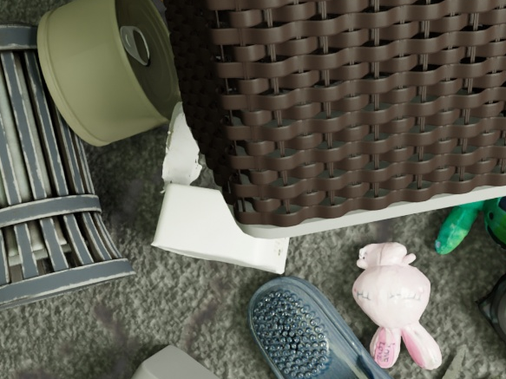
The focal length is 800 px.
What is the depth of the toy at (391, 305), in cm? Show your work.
Endpoints: (369, 244), (389, 368)
Actual size ~ 10.6 cm
Size in the image = sqrt((389 - 369)**2 + (368 - 244)**2) = 126 px
Distance = focal length * actual size / size in the image = 800 * 10.6 / 126 = 67.3 cm
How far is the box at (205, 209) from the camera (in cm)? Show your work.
Endpoints: (180, 103), (154, 246)
Actual size ~ 12.4 cm
Size in the image = sqrt((180 - 154)**2 + (246 - 103)**2) = 145 px
Distance = focal length * actual size / size in the image = 800 * 12.4 / 145 = 68.4 cm
